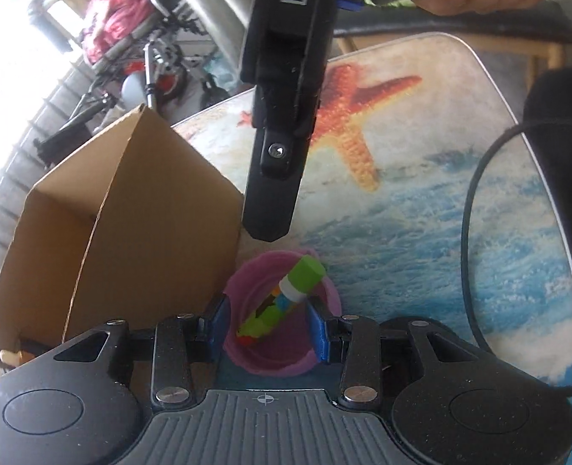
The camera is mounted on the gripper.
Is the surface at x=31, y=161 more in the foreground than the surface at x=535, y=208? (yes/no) No
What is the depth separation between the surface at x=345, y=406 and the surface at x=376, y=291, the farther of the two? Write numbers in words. Fourteen centimetres
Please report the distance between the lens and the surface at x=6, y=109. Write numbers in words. Ninety-one centimetres
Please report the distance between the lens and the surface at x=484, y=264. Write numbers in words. Seventeen centimetres
